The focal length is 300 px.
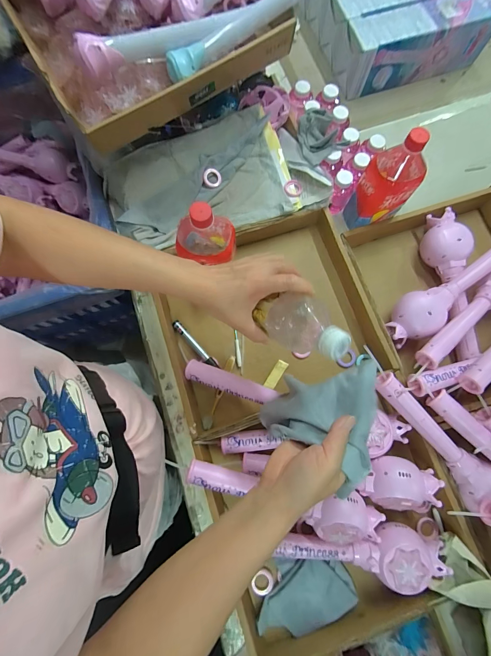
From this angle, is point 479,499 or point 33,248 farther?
point 479,499

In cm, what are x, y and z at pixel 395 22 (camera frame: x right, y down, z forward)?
(31.4, -64.0, 62.4)

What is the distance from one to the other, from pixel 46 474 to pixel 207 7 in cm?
68.5

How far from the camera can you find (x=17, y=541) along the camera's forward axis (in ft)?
0.580

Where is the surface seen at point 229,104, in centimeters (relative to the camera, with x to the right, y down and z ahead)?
(-3.4, -46.3, 61.6)

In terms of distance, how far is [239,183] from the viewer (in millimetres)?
610

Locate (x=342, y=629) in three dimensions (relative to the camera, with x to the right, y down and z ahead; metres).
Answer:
(0.149, 0.461, 0.456)

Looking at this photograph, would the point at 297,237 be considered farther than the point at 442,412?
Yes

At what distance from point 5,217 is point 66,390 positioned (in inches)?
6.86

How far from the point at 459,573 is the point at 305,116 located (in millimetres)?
837

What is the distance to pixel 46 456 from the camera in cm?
23.0

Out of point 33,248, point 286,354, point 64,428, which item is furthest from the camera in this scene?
point 286,354

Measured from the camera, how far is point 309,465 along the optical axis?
29.2 centimetres

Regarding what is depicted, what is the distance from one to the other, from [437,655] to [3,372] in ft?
2.258

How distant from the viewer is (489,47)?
0.740 m

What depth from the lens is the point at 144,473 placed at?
0.369 meters

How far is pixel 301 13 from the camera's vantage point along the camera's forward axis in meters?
0.741

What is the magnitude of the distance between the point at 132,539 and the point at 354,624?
378 millimetres

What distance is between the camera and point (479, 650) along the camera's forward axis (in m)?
0.423

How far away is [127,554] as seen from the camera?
424 millimetres

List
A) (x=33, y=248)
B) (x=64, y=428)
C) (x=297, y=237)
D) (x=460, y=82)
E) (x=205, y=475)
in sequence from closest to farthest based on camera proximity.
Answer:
(x=64, y=428)
(x=33, y=248)
(x=205, y=475)
(x=297, y=237)
(x=460, y=82)

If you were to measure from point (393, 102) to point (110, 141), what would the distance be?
0.664 meters

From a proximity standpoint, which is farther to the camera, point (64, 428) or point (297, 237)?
point (297, 237)
